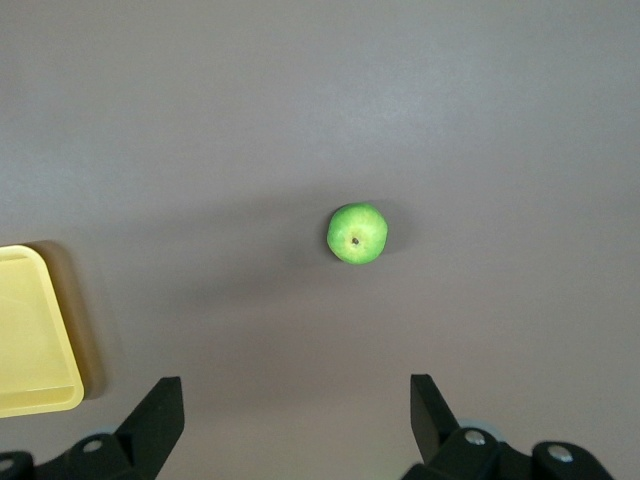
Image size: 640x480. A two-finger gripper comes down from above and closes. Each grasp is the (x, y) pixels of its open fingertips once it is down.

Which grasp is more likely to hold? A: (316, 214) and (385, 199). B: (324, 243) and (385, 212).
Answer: B

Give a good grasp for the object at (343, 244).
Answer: [[323, 240], [390, 223]]

